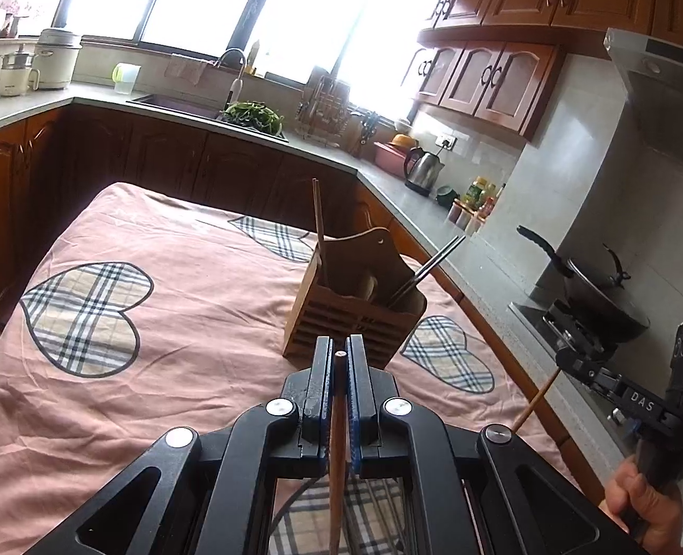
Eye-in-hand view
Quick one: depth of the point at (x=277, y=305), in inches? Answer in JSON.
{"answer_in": 19.2}
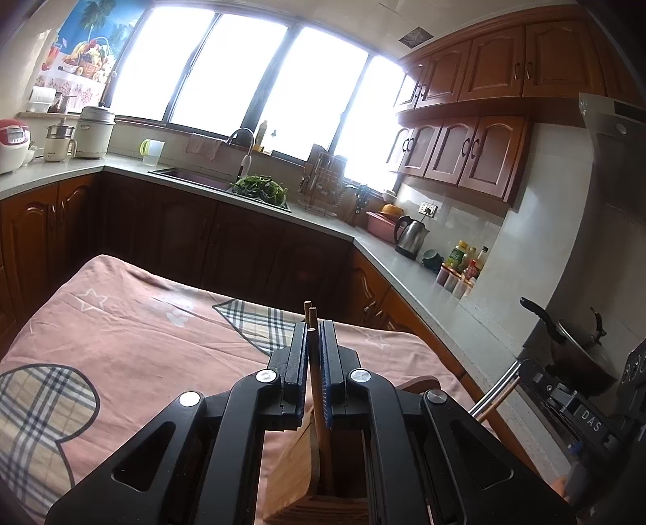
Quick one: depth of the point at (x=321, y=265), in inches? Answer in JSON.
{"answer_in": 52.2}
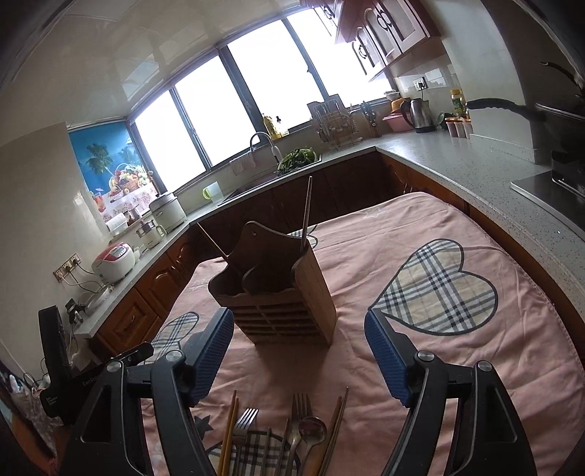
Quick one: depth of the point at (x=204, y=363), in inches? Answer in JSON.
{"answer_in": 3.1}
